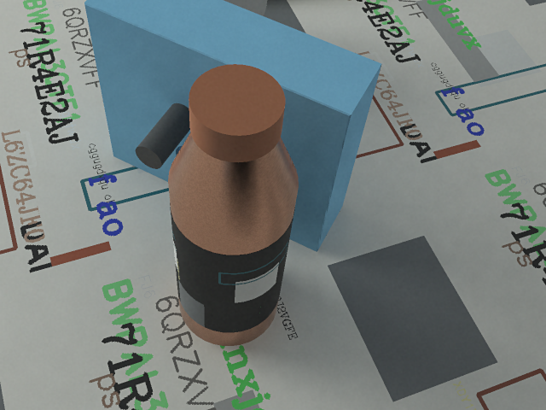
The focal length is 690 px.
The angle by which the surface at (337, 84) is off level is 0°.
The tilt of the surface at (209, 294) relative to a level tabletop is 90°.
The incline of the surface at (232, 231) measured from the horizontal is 72°.
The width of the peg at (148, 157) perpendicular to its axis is 1.3 cm.
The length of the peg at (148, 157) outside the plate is 2.9 cm.
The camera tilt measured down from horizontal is 55°.
